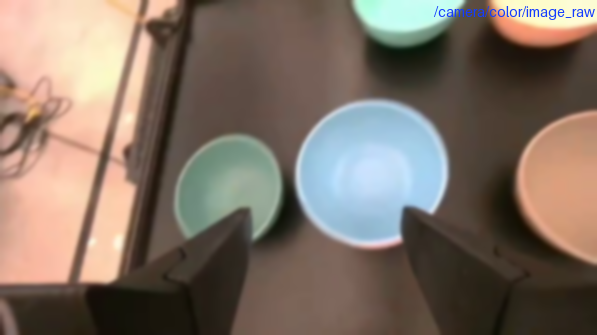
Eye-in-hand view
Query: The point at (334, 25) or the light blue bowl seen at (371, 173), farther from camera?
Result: point at (334, 25)
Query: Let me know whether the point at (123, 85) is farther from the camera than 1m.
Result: yes
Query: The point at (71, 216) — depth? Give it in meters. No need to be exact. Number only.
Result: 1.63
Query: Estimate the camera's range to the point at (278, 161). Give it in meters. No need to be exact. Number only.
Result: 0.45
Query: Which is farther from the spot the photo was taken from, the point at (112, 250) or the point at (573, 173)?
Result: point at (112, 250)
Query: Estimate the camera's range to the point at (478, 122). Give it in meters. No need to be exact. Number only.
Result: 0.39
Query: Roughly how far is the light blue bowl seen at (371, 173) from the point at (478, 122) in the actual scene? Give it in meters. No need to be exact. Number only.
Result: 0.16
